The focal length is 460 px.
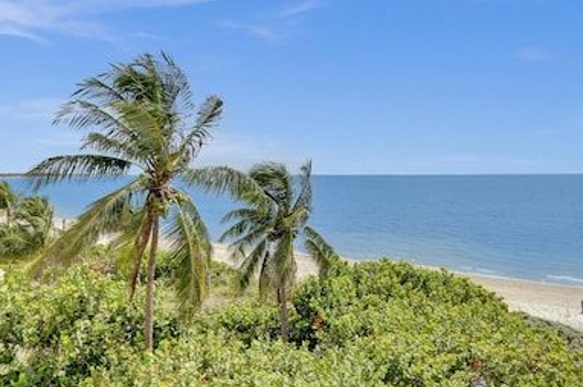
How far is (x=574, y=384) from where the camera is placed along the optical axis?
10.7 metres

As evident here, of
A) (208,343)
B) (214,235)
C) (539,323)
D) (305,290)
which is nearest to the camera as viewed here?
(208,343)

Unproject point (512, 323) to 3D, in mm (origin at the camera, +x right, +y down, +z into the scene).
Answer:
(6232, 3657, 13477)

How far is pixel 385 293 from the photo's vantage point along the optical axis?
16384mm

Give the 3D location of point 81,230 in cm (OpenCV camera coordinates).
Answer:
(-435, 76, 964)

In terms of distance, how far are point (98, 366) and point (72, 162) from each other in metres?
4.63

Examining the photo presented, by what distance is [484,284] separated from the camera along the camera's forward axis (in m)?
36.4

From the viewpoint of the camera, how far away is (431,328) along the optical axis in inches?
473

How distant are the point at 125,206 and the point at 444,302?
10721mm

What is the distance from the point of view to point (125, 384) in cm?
858

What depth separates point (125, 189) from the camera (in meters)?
9.83

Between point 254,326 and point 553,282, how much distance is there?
31384 millimetres

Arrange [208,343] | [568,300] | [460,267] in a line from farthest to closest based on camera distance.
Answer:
[460,267]
[568,300]
[208,343]

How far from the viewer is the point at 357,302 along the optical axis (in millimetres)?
14773

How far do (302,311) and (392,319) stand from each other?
175 inches

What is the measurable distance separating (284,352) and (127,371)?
10.4 ft

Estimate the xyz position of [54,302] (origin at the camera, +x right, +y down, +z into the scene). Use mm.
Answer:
(-5342, 2429, 10596)

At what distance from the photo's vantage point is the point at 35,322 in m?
10.1

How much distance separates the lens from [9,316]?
1008cm

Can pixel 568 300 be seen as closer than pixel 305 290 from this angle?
No

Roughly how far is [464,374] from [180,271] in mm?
6342

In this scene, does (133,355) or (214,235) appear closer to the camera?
(133,355)
